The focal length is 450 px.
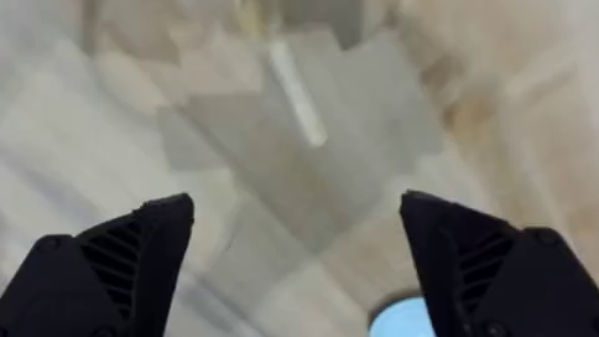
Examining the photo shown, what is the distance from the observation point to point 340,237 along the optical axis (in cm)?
35.1

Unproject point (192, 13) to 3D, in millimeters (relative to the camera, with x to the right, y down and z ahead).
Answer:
(-60, -87, 254)

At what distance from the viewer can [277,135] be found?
0.983 ft

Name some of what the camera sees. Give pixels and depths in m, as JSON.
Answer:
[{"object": "spoon", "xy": [291, 84], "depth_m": 0.282}]

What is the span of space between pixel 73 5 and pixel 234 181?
0.142m

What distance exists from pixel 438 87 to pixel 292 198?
0.409 feet

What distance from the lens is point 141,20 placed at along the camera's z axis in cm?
25.3

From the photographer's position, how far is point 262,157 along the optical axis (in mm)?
307

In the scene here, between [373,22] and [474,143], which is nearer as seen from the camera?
[373,22]

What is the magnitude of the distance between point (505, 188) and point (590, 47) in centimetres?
11.0

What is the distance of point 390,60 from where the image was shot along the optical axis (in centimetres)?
28.2

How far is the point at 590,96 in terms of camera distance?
0.311 metres

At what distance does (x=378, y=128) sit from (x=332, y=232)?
91 millimetres

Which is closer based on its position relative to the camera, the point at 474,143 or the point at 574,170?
the point at 474,143

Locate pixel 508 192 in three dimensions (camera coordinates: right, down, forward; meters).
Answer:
(0.158, 0.018, 0.346)

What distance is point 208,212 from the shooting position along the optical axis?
0.325m

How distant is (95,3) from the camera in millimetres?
246

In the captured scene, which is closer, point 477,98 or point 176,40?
point 176,40
